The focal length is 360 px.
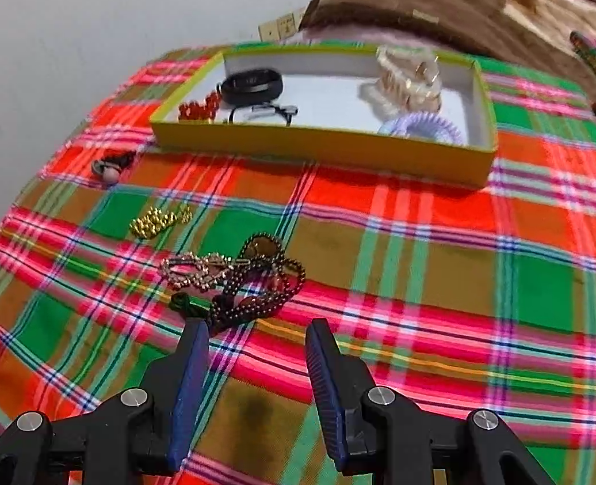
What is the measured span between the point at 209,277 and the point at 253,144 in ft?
0.37

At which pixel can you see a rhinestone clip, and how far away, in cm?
(199, 270), 21.2 cm

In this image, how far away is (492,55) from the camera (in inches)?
15.13

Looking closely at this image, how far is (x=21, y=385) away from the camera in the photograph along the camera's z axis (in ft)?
0.54

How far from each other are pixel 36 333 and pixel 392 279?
0.778ft

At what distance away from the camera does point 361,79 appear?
33.1cm

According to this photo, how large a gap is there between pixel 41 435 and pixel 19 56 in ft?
3.09

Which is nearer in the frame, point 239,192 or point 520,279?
point 520,279

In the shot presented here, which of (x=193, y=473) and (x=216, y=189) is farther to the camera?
(x=216, y=189)

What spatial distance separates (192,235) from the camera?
0.23 meters

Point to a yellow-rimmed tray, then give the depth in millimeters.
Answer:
[314, 145], 244 millimeters

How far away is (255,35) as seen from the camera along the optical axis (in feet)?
3.57

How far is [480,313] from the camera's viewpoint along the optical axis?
0.562ft

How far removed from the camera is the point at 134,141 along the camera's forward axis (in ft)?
1.03

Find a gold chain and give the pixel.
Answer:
(159,221)

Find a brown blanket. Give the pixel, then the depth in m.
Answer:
[487,10], 0.465 m

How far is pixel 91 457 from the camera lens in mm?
52

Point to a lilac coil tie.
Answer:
[424,128]

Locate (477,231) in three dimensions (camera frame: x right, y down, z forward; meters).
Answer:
(0.113, -0.007, 0.202)

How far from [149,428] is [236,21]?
48.32 inches

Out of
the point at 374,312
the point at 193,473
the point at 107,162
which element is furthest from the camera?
the point at 107,162

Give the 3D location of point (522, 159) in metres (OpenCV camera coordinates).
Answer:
(0.181, -0.065, 0.237)

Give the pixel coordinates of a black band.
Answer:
[254, 84]
